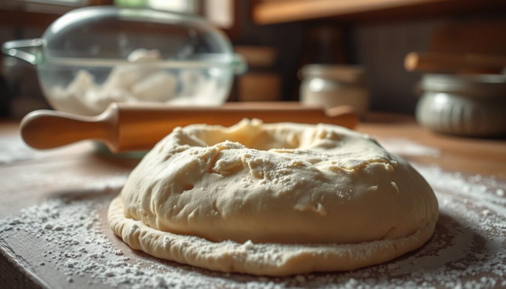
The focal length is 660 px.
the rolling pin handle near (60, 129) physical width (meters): 0.04
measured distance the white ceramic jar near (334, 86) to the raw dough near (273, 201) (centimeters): 66
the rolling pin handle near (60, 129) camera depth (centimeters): 68
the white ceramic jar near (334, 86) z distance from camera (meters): 1.14
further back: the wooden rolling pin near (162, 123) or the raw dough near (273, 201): wooden rolling pin
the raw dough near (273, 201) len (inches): 10
